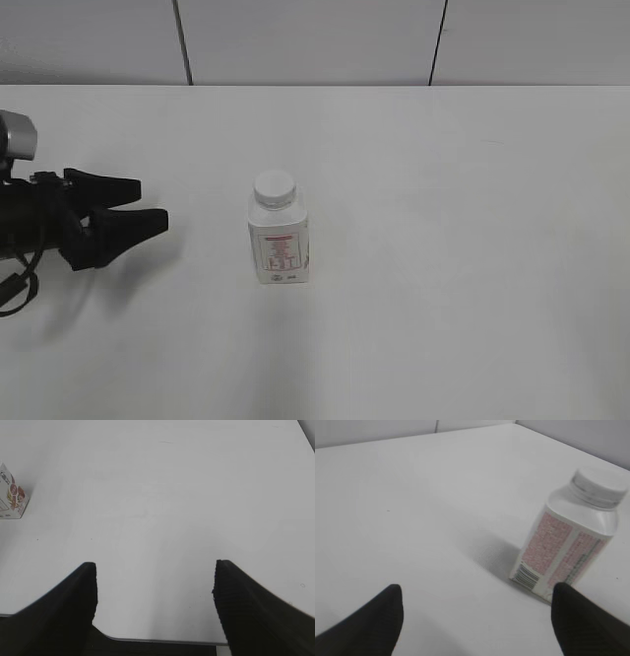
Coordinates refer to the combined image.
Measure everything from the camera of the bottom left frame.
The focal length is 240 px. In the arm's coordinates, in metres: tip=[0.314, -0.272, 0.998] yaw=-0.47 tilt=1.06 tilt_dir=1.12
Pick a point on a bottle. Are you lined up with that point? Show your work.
Bottle: pixel (11, 499)
Where the gripper would land if lowered straight down: (161, 654)
Error right in the picture ~ -0.235 m
Error up in the picture ~ 0.227 m
Picture right, in the arm's axes = (cos(yaw), sin(yaw)) = (cos(-0.47), sin(-0.47)) = (0.892, -0.453)
Picture up, in the arm's axes = (-sin(yaw), cos(yaw)) = (0.453, 0.892)
Move = error right * picture right + error up * picture up = -0.235 * (0.892, -0.453) + 0.227 * (0.453, 0.892) = (-0.107, 0.309) m
Target = tip + move = (0.314, -0.272) + (-0.107, 0.309) = (0.207, 0.037) m
Length of the move = sqrt((-0.107)**2 + 0.309**2) = 0.327 m
Lined up (within 0.02 m)? 0.327 >= 0.02, so no
